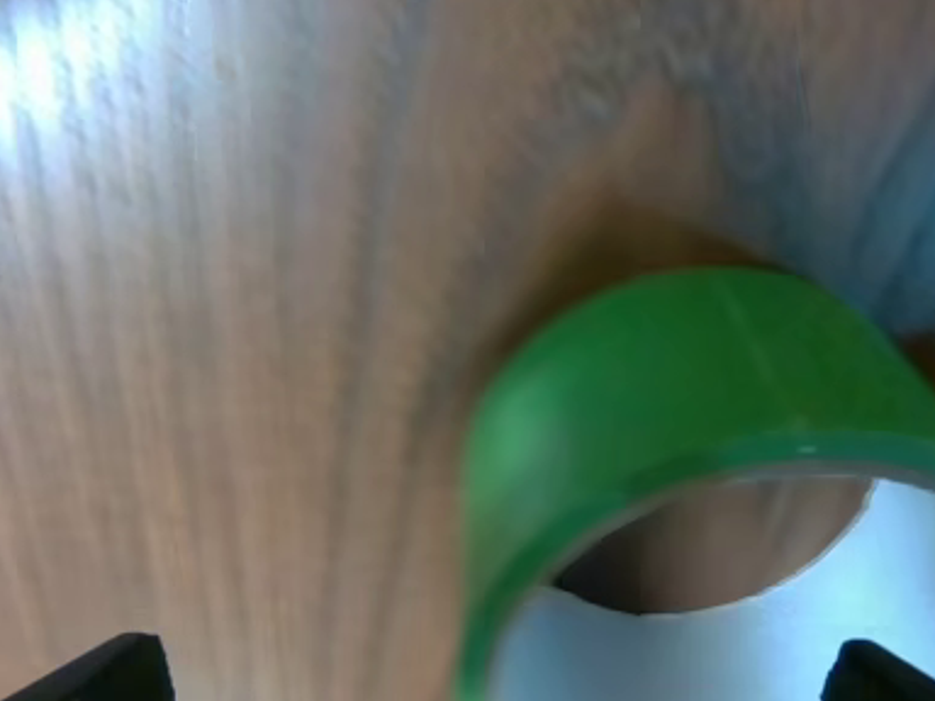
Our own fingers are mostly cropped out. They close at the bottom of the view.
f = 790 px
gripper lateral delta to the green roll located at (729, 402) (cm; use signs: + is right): 3
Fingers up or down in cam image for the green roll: up
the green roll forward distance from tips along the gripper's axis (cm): 3
